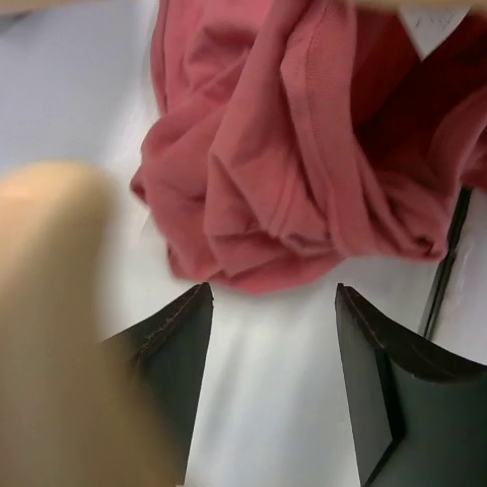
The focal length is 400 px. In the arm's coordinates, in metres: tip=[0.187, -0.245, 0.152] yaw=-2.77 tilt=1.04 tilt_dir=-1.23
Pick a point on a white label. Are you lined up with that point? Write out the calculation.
White label: at (430, 25)
Where the gripper would land if lowered straight down: (271, 302)
Error right in the picture ≈ 0.052 m
Error up in the picture ≈ 0.083 m
Picture right, in the arm's axes = (cos(yaw), sin(yaw)) = (cos(-2.77), sin(-2.77)) = (-0.932, -0.363)
Picture up, in the arm's axes = (-sin(yaw), cos(yaw)) = (0.363, -0.932)
Move = error right · picture right + error up · picture up = 0.052 · (-0.932, -0.363) + 0.083 · (0.363, -0.932) = (-0.018, -0.096) m
Target = tip + move = (0.187, -0.245) + (-0.018, -0.096) = (0.169, -0.341) m
Length of the move = √((-0.018)² + (-0.096)²) = 0.098 m
Lined up (within 0.02 m)? 0.098 ≥ 0.02, so no
